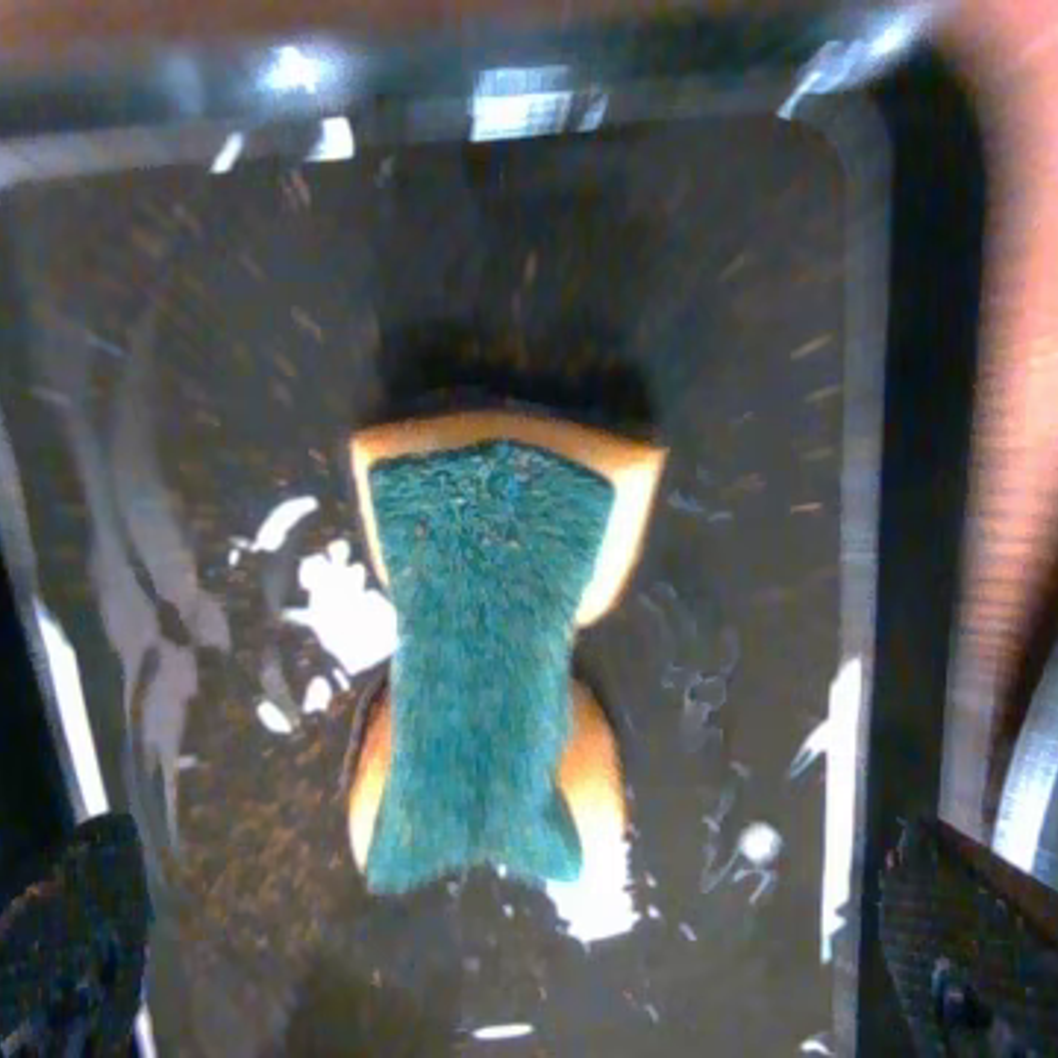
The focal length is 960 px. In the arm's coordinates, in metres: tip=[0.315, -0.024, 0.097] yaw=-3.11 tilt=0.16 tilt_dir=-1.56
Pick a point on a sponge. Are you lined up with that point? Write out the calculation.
Sponge: pixel (504, 498)
Where the gripper would land: (509, 597)
Offset right in the image: about -0.001 m
Offset up in the image: about 0.017 m
Image right, in the arm's axes = (cos(yaw), sin(yaw)) = (cos(-3.11), sin(-3.11)) = (-1.000, -0.032)
Image up, in the arm's axes = (-sin(yaw), cos(yaw)) = (0.032, -1.000)
Move = offset right * image right + offset up * image up = -0.001 * (-1.000, -0.032) + 0.017 * (0.032, -1.000) = (0.002, -0.017) m
Goal = tip + move = (0.315, -0.024) + (0.002, -0.017) = (0.317, -0.041) m
Length of the move = sqrt(0.002^2 + (-0.017)^2) = 0.017 m
Lined up (within 0.02 m)? 0.017 < 0.02, so yes
